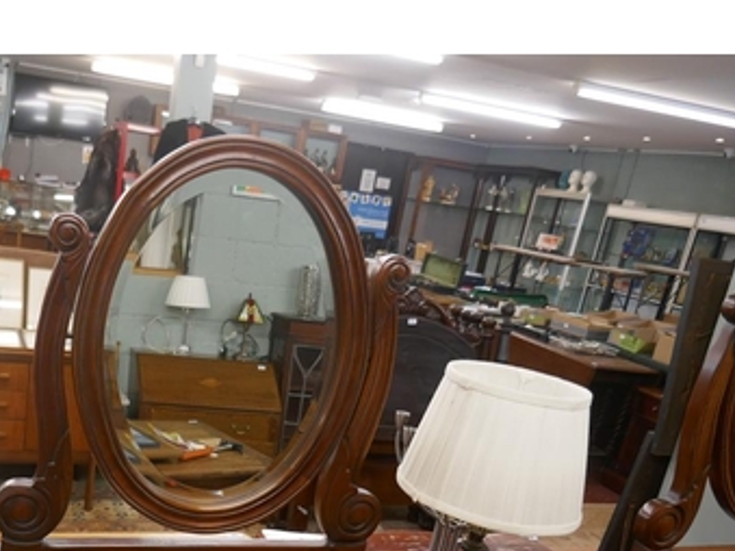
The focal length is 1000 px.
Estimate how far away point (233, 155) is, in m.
1.31
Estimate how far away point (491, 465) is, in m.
1.34
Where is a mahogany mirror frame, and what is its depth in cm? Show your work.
Pixel: (337, 374)
Endpoints: (207, 530), (246, 135)
Apparent size = sqrt((246 - 207)^2 + (530 - 135)^2) = 397 px
Actual size: about 54.7 cm
Distance from the camera = focal length * actual size / apparent size = 1000 * 54.7 / 397 = 137.8 cm
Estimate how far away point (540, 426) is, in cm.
132.7
